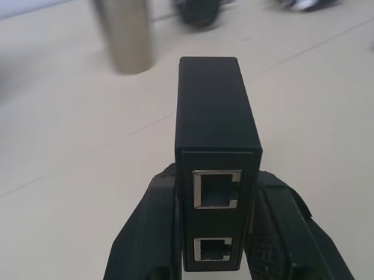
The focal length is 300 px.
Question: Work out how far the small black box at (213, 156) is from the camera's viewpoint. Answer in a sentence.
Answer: I'd estimate 0.070 metres.

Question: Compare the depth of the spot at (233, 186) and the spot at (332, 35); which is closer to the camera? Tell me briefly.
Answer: The spot at (233, 186), I think.

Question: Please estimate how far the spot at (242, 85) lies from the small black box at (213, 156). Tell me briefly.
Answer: roughly 0.031 metres

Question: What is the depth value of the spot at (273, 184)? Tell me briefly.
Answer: 0.076 metres.

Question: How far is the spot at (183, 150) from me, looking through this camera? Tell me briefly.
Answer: About 0.069 metres.

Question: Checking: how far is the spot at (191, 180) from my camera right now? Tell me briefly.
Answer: Roughly 0.073 metres from the viewpoint.

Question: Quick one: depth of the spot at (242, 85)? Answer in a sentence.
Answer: The depth is 0.090 metres.

